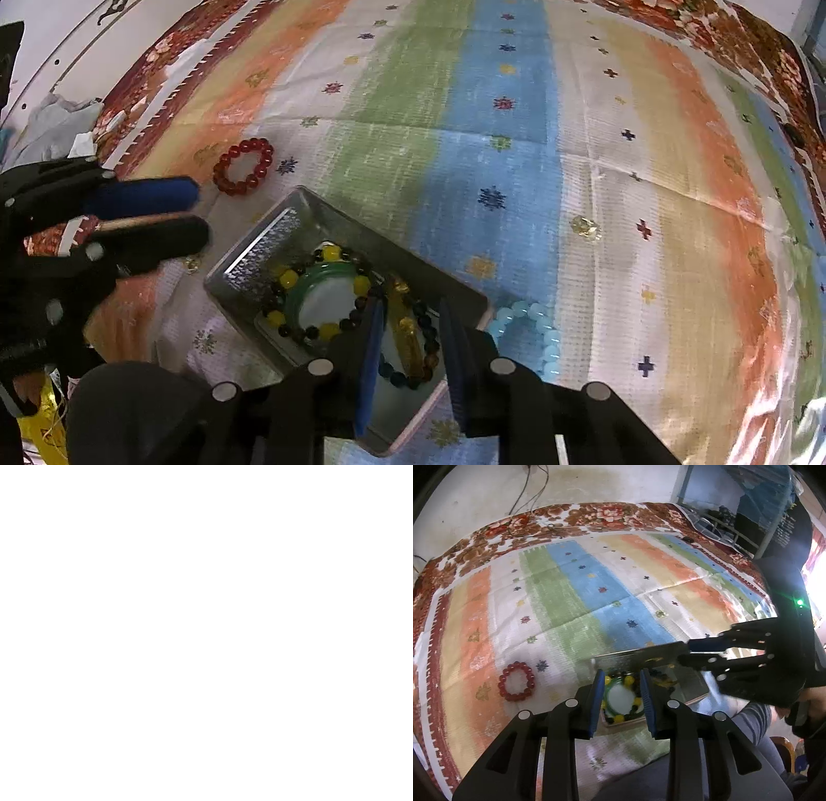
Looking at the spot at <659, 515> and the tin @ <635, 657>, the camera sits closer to the tin @ <635, 657>.
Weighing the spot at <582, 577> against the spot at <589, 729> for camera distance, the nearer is the spot at <589, 729>.
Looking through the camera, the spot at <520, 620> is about twenty-eight centimetres away.
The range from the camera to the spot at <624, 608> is thirty-five centimetres.
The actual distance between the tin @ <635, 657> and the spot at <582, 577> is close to twenty-seven centimetres.
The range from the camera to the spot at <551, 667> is twenty-four centimetres.
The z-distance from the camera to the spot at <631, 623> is thirty-two centimetres.
